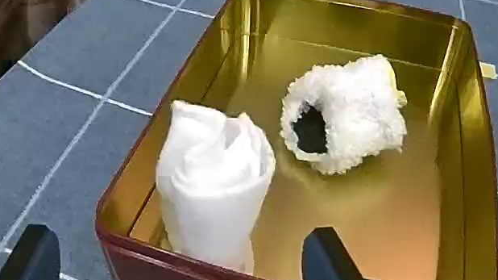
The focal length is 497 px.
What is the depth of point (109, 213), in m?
0.213
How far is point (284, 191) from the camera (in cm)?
26.8
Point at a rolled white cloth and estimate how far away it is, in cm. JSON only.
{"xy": [212, 181], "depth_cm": 18.1}
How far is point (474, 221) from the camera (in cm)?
20.8
